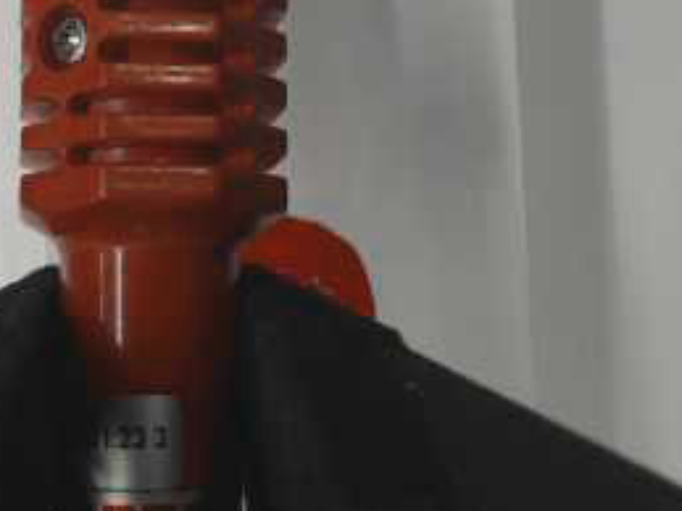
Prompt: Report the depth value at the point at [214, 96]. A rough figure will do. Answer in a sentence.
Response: The point at [214, 96] appears at a camera distance of 15 centimeters.

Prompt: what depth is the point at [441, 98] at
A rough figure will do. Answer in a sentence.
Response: Seen from the camera, the point at [441, 98] lies at a depth of 19 centimeters.

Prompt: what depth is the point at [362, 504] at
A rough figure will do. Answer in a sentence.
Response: Relative to the camera, the point at [362, 504] sits at a depth of 9 centimeters.

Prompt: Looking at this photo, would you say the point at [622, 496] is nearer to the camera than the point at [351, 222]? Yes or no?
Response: Yes.

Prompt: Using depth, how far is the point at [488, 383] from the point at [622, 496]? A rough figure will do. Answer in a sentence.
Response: A string stretched from the point at [488, 383] to the point at [622, 496] would measure 11 centimeters.

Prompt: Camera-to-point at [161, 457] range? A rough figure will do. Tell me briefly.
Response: The camera depth at the point at [161, 457] is 14 centimeters.

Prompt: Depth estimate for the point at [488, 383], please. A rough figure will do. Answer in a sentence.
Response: From the look of it, the point at [488, 383] is 20 centimeters from the camera.

